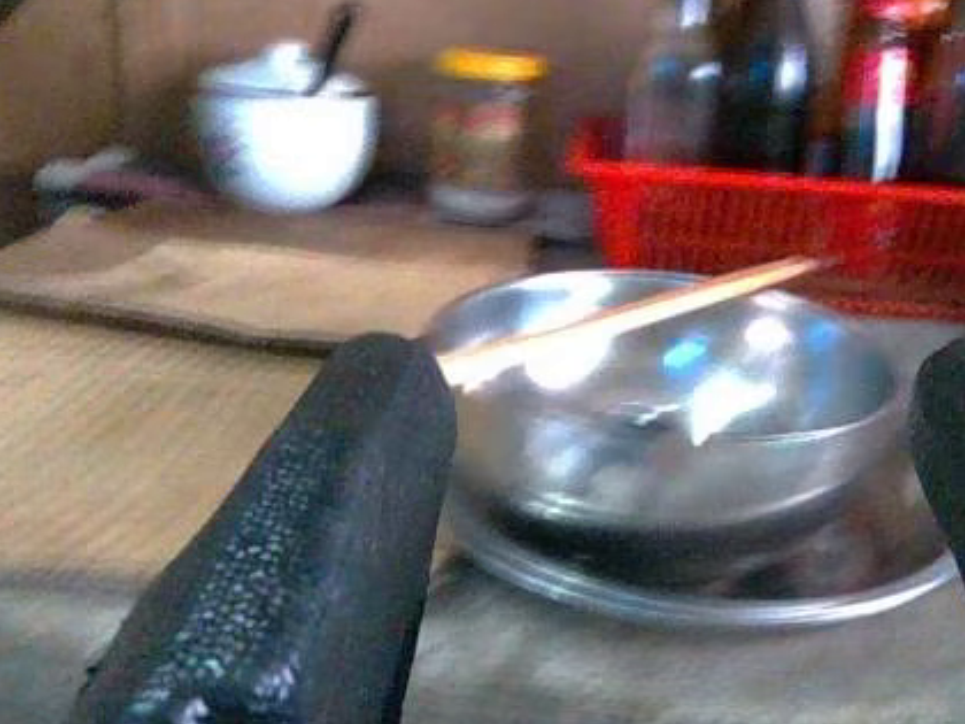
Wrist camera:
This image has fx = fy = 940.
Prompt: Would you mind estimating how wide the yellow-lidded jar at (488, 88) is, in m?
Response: 0.06

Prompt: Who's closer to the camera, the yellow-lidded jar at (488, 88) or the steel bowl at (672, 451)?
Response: steel bowl

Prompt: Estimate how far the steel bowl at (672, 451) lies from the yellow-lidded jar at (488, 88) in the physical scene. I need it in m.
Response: 0.45

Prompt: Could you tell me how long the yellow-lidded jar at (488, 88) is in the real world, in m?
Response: 0.12

